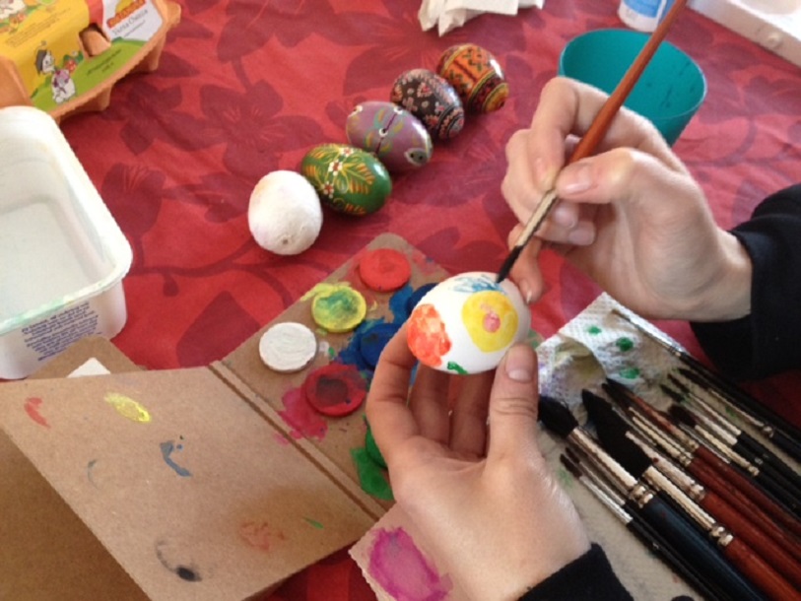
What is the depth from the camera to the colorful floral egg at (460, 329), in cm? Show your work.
Opposite edges: (406, 323), (530, 323)
Physical size across the view: about 5.5 cm
Size in the image = 530 - 406 = 124 px
Focal length: about 810 px
Distance from the camera = focal length * physical size / size in the image = 810 * 5.5 / 124 = 35.9 cm
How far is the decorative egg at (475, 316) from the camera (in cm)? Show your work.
Opposite edges: (406, 321), (531, 321)
Physical size across the view: about 5.5 cm
Size in the image = 531 - 406 = 125 px
Distance from the camera = focal length * physical size / size in the image = 810 * 5.5 / 125 = 35.6 cm
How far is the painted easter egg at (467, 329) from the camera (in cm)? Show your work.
Opposite edges: (406, 323), (530, 323)
Physical size across the view: about 5.5 cm
Size in the image = 530 - 406 = 124 px
Distance from the camera = focal length * physical size / size in the image = 810 * 5.5 / 124 = 35.9 cm
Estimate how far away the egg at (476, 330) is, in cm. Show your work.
Opposite edges: (406, 323), (530, 323)
Physical size across the view: about 5.5 cm
Size in the image = 530 - 406 = 124 px
Distance from the camera = focal length * physical size / size in the image = 810 * 5.5 / 124 = 35.9 cm
